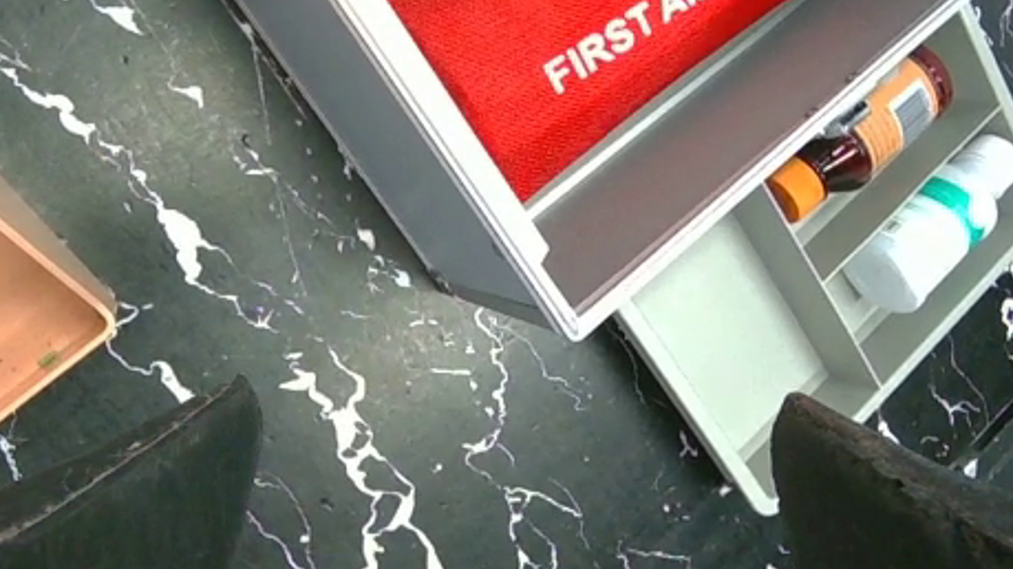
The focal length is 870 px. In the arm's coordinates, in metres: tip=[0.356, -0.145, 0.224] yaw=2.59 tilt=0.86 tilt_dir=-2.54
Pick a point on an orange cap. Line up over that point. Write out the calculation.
Orange cap: pixel (797, 190)
Going straight down, the gripper lands at: (295, 292)
Error right in the picture: about 0.213 m
Error up in the picture: about 0.039 m
Picture right, in the arm's axes = (cos(yaw), sin(yaw)) = (cos(2.59), sin(2.59)) = (-0.852, 0.524)
Picture up, in the arm's axes = (-sin(yaw), cos(yaw)) = (-0.524, -0.852)
Move = error right * picture right + error up * picture up = 0.213 * (-0.852, 0.524) + 0.039 * (-0.524, -0.852) = (-0.202, 0.078) m
Target = tip + move = (0.356, -0.145) + (-0.202, 0.078) = (0.154, -0.067) m
Length of the move = sqrt((-0.202)^2 + 0.078^2) = 0.217 m
Lined up before the move (within 0.02 m)? 0.217 >= 0.02, so no
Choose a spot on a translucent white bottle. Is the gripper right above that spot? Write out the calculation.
Translucent white bottle: pixel (916, 250)
Going straight down, the gripper lands at: (295, 292)
Error right in the picture: about 0.276 m
Error up in the picture: about 0.013 m
Picture right, in the arm's axes = (cos(yaw), sin(yaw)) = (cos(2.59), sin(2.59)) = (-0.852, 0.524)
Picture up, in the arm's axes = (-sin(yaw), cos(yaw)) = (-0.524, -0.852)
Move = error right * picture right + error up * picture up = 0.276 * (-0.852, 0.524) + 0.013 * (-0.524, -0.852) = (-0.242, 0.134) m
Target = tip + move = (0.356, -0.145) + (-0.242, 0.134) = (0.114, -0.011) m
Length of the move = sqrt((-0.242)^2 + 0.134^2) = 0.277 m
Lined up (within 0.02 m)? 0.277 >= 0.02, so no
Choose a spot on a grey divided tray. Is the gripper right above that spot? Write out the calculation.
Grey divided tray: pixel (753, 320)
Going straight down, the gripper lands at: (295, 292)
Error right in the picture: about 0.218 m
Error up in the picture: about -0.023 m
Picture right, in the arm's axes = (cos(yaw), sin(yaw)) = (cos(2.59), sin(2.59)) = (-0.852, 0.524)
Picture up, in the arm's axes = (-sin(yaw), cos(yaw)) = (-0.524, -0.852)
Move = error right * picture right + error up * picture up = 0.218 * (-0.852, 0.524) + (-0.023) * (-0.524, -0.852) = (-0.174, 0.134) m
Target = tip + move = (0.356, -0.145) + (-0.174, 0.134) = (0.182, -0.011) m
Length of the move = sqrt((-0.174)^2 + 0.134^2) = 0.220 m
Lined up (within 0.02 m)? 0.220 >= 0.02, so no
